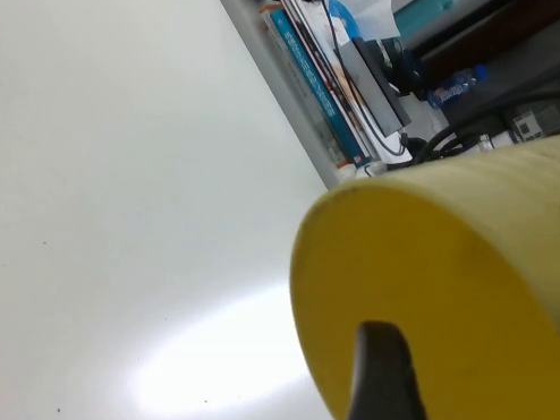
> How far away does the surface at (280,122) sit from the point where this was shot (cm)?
85.5 cm
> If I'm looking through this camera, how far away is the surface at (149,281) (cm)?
50.2 cm
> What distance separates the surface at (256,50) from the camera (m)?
0.874 m
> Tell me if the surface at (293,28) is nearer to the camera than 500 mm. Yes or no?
no
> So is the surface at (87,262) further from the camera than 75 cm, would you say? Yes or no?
no
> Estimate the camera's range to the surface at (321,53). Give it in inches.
34.5 in
